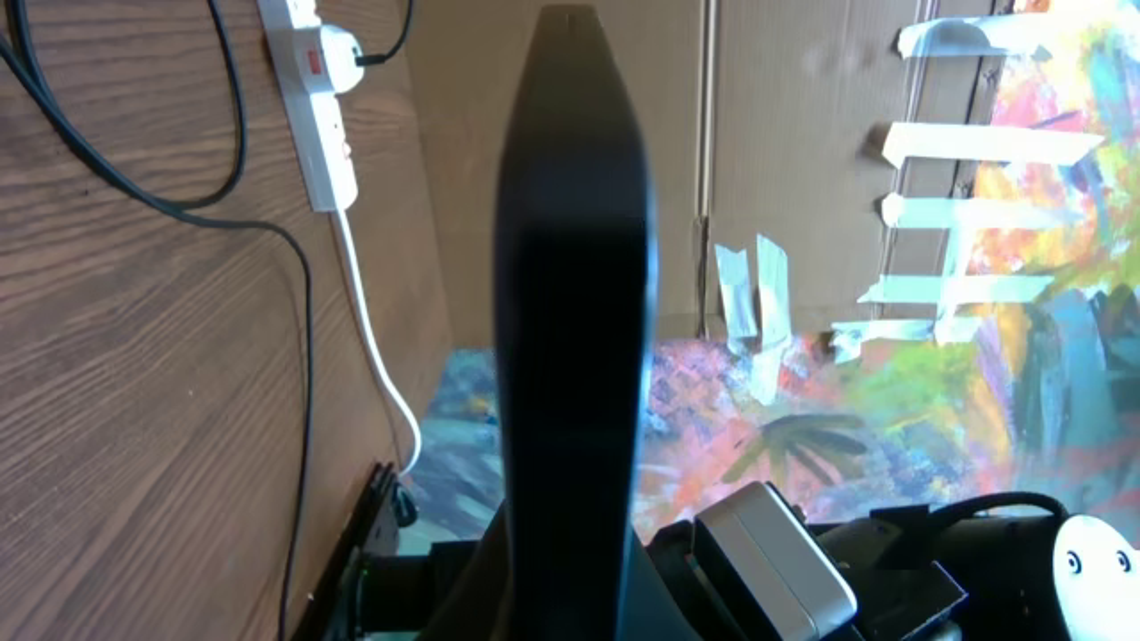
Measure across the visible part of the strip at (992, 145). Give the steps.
Actual size ≈ 33.3 cm
Edge pixels: (884, 145), (1098, 145)
Size in the image = 1098 − 884 = 214 px
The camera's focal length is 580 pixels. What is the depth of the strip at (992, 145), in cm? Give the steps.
Depth = focal length × actual size ÷ size in the image = 580 × 33.3 ÷ 214 = 90.3 cm
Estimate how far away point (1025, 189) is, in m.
0.92
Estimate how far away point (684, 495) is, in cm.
120.4
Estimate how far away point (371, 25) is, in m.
0.69
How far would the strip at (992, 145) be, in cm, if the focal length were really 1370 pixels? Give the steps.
Depth = focal length × actual size ÷ size in the image = 1370 × 33.3 ÷ 214 = 213.2 cm
